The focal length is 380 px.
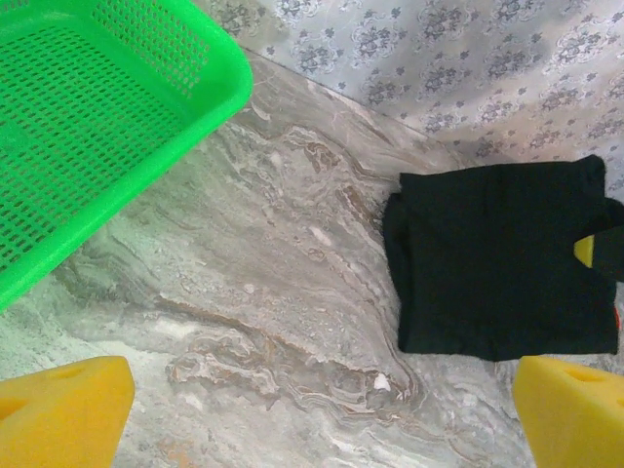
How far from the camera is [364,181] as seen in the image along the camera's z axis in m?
0.533

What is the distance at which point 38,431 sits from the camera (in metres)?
0.065

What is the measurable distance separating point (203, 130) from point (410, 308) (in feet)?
1.005

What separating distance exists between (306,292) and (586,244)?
310mm

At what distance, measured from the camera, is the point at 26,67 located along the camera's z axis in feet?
1.206

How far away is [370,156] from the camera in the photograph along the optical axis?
56.1cm

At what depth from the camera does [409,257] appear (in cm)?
48.7

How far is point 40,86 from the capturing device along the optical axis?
367 millimetres

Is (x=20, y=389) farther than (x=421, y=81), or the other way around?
(x=421, y=81)

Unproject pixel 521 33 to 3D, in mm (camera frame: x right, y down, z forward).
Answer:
(261, -257, 484)

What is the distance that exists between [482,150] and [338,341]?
1.506 ft

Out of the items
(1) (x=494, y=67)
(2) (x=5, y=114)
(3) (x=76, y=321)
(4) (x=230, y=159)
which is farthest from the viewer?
(1) (x=494, y=67)

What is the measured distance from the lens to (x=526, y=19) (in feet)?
1.533

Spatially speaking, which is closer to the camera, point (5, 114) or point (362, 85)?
point (5, 114)

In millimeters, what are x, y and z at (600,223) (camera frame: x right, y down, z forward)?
(352, -13, 470)

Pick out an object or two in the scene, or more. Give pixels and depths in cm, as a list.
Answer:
- black t-shirt (497, 262): 51.8 cm

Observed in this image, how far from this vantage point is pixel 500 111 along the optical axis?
0.595 metres

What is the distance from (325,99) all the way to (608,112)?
0.439 meters
